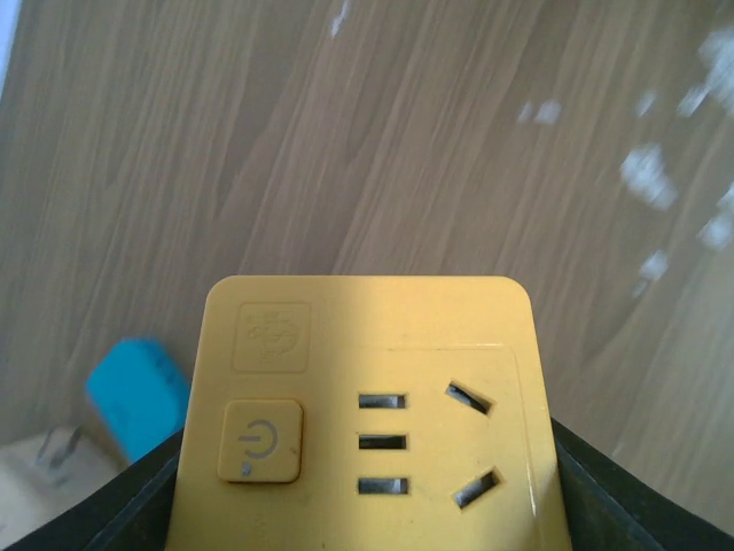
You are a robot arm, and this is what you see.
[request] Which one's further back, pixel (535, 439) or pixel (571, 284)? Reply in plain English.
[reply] Pixel (571, 284) is the farther one.
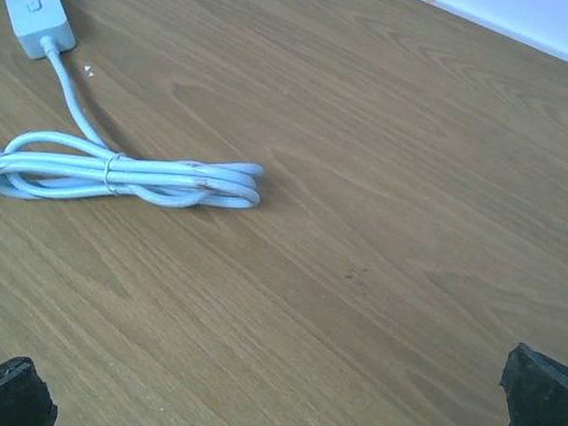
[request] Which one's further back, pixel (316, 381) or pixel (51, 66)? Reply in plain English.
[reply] Pixel (51, 66) is the farther one.
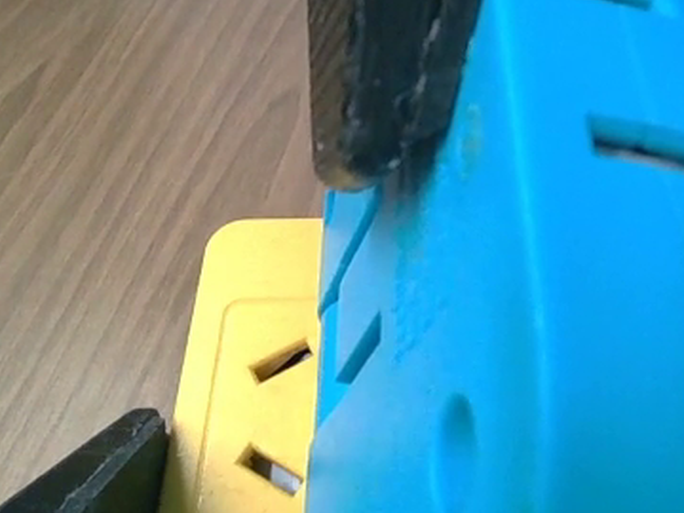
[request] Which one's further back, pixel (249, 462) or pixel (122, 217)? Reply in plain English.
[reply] Pixel (122, 217) is the farther one.
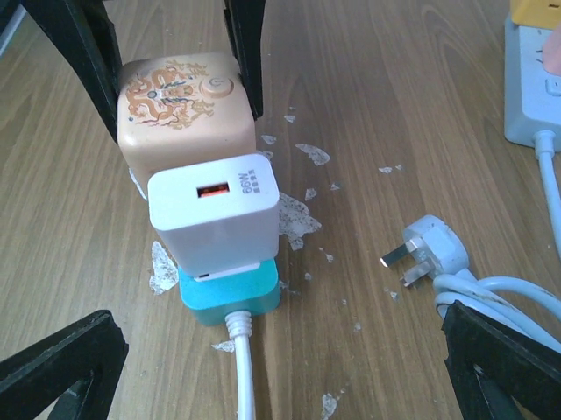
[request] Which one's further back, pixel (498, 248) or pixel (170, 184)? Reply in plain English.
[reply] Pixel (498, 248) is the farther one.
